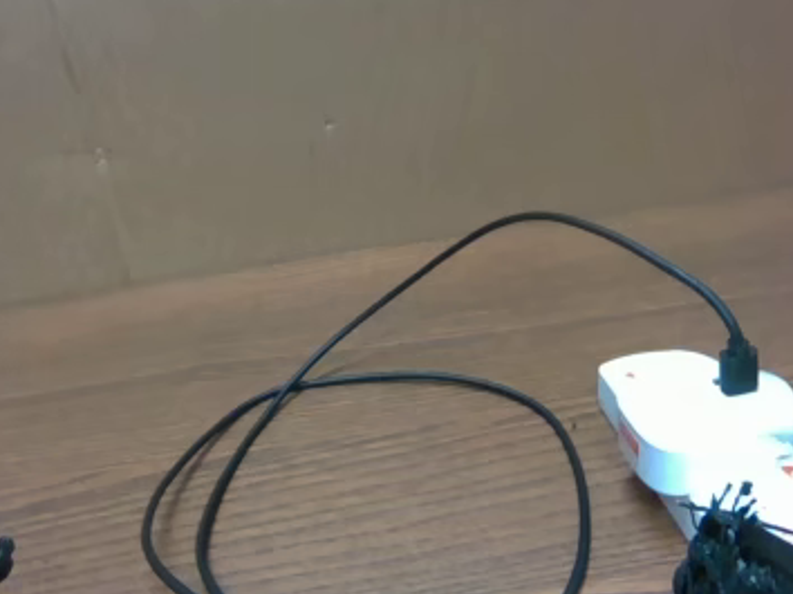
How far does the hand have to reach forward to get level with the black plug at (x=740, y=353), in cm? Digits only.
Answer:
19.1
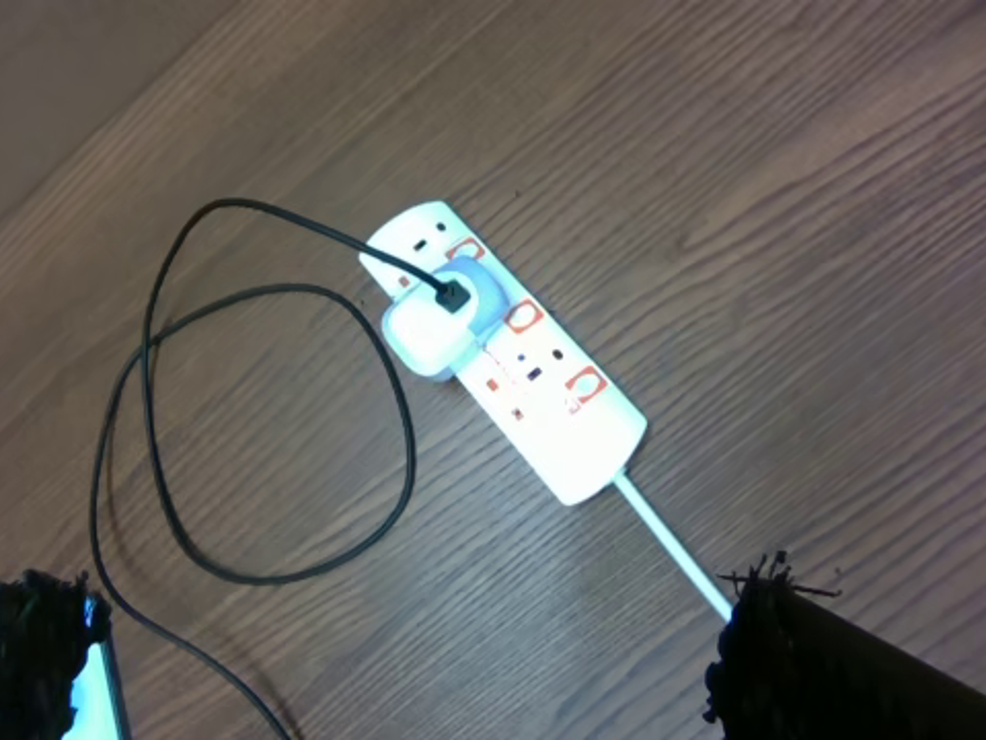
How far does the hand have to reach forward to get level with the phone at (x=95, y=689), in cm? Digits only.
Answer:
24.2
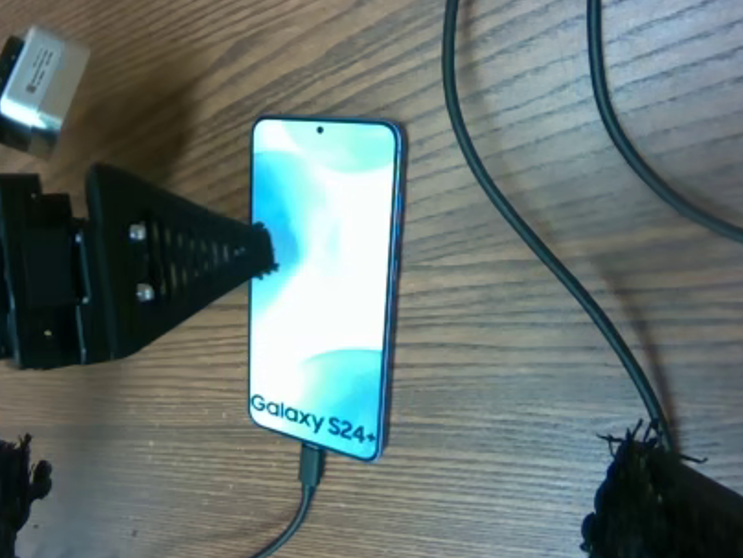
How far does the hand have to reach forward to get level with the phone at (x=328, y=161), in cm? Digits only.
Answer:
18.6
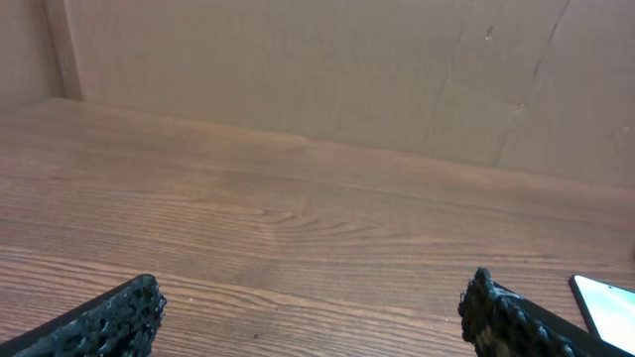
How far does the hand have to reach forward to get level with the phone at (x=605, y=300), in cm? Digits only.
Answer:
17.5
